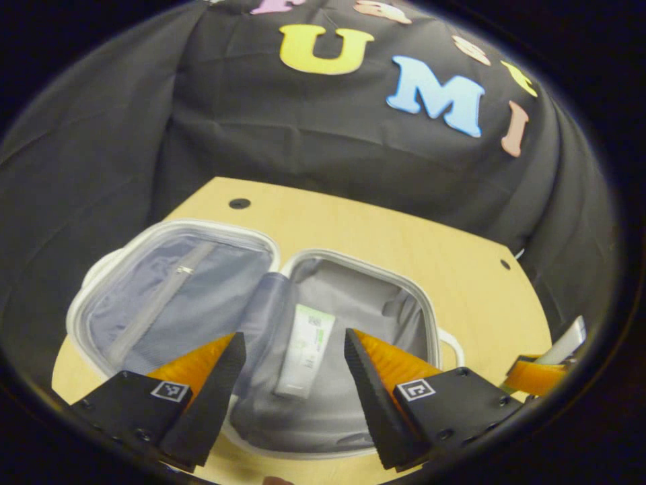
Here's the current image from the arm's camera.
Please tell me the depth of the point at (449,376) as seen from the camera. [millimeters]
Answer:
67
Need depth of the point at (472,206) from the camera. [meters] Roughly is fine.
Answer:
0.74
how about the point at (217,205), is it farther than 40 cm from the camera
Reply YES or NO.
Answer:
YES
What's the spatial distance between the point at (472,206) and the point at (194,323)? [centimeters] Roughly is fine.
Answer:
100
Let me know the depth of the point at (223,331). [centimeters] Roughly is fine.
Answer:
24
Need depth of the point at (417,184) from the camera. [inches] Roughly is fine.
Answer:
31
